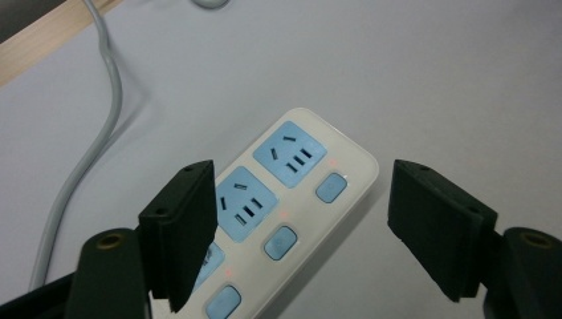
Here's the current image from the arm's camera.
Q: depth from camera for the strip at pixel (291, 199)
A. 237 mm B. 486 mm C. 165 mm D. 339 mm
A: C.
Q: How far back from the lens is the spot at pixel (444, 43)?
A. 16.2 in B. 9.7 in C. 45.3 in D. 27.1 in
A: B.
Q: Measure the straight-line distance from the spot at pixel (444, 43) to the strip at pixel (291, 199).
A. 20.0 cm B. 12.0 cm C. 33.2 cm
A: A.
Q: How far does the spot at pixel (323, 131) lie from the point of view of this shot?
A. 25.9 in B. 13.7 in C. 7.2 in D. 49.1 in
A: C.
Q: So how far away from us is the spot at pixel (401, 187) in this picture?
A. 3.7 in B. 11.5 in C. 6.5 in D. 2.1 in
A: A.
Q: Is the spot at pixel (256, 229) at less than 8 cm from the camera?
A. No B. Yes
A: A.
